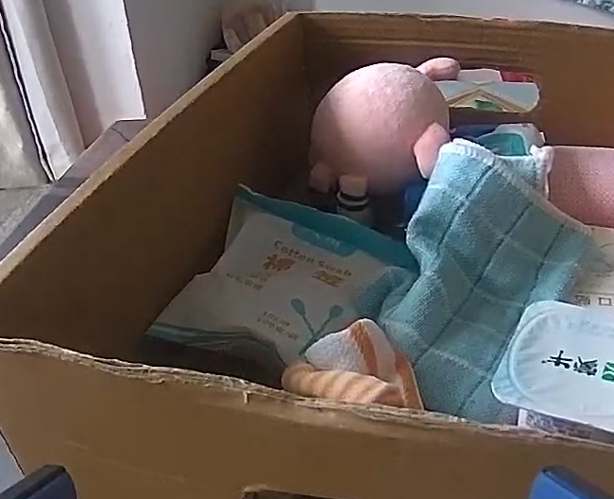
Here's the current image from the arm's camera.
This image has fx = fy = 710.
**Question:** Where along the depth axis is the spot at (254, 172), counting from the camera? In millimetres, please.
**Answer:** From the lens, the spot at (254, 172) is about 432 mm away.

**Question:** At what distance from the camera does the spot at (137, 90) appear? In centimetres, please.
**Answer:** Measured from the camera, the spot at (137, 90) is 166.0 cm away.

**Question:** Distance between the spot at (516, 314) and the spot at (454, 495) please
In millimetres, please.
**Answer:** Straight-line distance, the spot at (516, 314) to the spot at (454, 495): 168 mm.

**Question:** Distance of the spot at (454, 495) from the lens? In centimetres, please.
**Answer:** Measured from the camera, the spot at (454, 495) is 18.4 cm away.

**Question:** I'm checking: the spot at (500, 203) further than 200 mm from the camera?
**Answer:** yep

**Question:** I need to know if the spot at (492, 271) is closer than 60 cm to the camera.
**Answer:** yep

